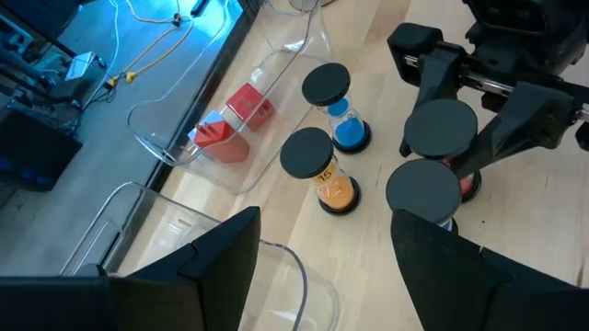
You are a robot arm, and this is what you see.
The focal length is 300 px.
Planning a pinch grasp on the red block at (x=246, y=99): how wide is it? Answer in inches.
1.7 inches

What would you say the width of the black cap at (x=328, y=81) is? Answer in inches.
1.8 inches

Depth-wise, the black cap at (x=328, y=81) or the red block at (x=246, y=99): which comes first?
the black cap

